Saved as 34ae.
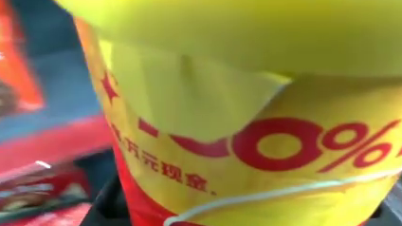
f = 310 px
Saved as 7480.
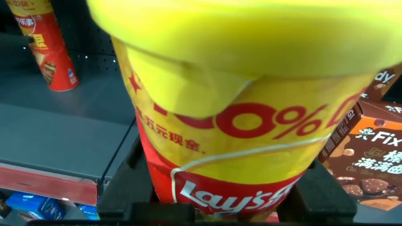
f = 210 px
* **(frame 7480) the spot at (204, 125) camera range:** 2.0 inches.
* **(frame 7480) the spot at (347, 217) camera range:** 2.8 inches.
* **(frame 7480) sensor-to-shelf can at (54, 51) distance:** 15.5 inches.
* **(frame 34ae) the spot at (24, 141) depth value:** 12.8 inches.
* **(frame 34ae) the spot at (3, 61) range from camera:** 11.2 inches.
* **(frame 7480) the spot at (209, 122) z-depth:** 2.0 inches.
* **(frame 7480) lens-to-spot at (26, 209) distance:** 20.9 inches.
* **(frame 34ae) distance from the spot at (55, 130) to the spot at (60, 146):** 0.8 inches.
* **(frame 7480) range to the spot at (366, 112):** 8.1 inches.
